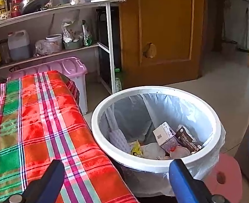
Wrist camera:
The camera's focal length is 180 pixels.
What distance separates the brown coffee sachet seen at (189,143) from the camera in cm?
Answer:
34 cm.
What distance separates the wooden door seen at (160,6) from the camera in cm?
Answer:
124 cm.
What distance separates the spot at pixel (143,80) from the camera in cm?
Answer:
148 cm.
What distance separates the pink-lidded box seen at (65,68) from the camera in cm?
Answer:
114 cm.
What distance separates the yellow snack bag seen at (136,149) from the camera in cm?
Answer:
31 cm.
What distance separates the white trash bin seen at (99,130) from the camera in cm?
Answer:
30 cm.
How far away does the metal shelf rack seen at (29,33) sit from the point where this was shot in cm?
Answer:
123 cm.
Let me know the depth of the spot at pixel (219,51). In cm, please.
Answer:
270 cm.
